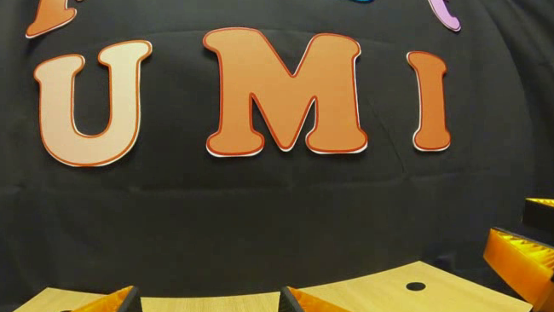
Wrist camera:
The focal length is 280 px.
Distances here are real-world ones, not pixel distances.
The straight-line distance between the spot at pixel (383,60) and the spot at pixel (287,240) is 626 mm.
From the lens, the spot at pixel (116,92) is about 558 mm away.
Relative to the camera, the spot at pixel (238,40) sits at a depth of 638 mm.
